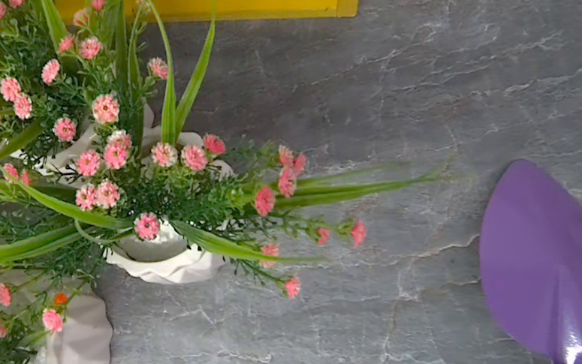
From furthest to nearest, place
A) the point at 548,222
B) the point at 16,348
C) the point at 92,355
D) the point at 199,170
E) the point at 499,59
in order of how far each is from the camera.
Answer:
the point at 499,59, the point at 548,222, the point at 92,355, the point at 16,348, the point at 199,170

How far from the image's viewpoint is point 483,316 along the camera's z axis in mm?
339

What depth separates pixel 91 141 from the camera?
24.8cm

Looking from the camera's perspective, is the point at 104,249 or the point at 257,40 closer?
the point at 104,249

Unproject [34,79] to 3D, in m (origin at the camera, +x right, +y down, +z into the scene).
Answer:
(-0.126, -0.049, 0.229)

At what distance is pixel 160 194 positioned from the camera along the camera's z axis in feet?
0.706

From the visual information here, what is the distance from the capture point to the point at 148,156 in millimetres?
218

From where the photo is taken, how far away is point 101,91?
215 millimetres

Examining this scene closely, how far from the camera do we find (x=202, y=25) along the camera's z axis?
37.9 cm

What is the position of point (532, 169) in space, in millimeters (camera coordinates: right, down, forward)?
(127, -6, 348)

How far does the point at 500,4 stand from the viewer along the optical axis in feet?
1.208

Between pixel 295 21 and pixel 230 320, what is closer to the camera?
pixel 230 320

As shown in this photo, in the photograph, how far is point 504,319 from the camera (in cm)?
31.1

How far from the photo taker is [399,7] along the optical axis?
0.371 metres

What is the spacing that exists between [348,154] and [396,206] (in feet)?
0.137

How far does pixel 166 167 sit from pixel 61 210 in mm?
51

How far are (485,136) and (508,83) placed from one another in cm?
3.3

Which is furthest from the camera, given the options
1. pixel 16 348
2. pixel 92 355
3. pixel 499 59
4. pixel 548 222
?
pixel 499 59

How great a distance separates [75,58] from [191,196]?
8.0 centimetres

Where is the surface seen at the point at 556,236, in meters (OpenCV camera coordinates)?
(0.131, 0.027, 0.329)

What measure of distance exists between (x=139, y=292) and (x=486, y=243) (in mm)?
210

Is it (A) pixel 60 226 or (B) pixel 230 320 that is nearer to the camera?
(A) pixel 60 226

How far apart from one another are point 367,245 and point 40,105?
0.711 feet
